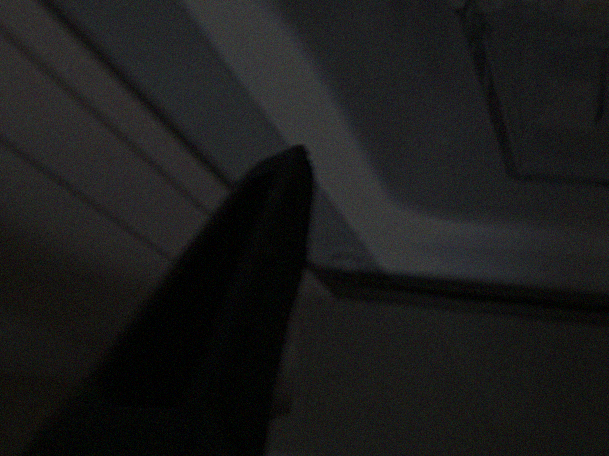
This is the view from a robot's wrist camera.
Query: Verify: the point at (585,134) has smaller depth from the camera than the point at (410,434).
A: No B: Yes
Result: B: Yes
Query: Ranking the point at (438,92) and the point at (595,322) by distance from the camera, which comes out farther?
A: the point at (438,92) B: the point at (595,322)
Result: B: the point at (595,322)
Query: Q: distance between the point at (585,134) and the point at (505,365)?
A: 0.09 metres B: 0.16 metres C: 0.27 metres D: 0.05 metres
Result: A: 0.09 metres
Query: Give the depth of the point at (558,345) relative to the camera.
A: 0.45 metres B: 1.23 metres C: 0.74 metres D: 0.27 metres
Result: D: 0.27 metres
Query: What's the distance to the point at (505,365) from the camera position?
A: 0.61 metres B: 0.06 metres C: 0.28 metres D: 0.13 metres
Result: C: 0.28 metres
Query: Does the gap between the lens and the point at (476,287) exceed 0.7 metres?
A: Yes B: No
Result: B: No
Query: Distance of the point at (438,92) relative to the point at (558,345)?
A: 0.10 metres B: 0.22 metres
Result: A: 0.10 metres
